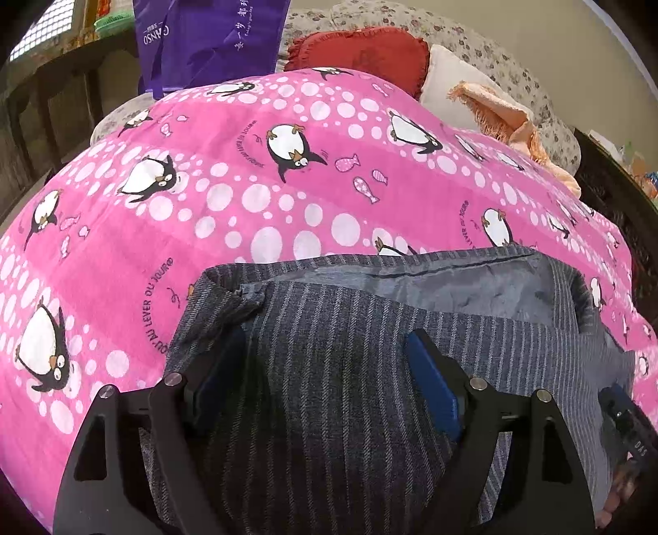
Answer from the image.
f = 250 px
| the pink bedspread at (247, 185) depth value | 0.15 m |
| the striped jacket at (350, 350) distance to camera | 0.11 m |
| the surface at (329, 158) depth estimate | 0.18 m |
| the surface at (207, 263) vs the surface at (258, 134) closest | The surface at (207, 263) |
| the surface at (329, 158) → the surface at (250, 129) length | 0.07 m |
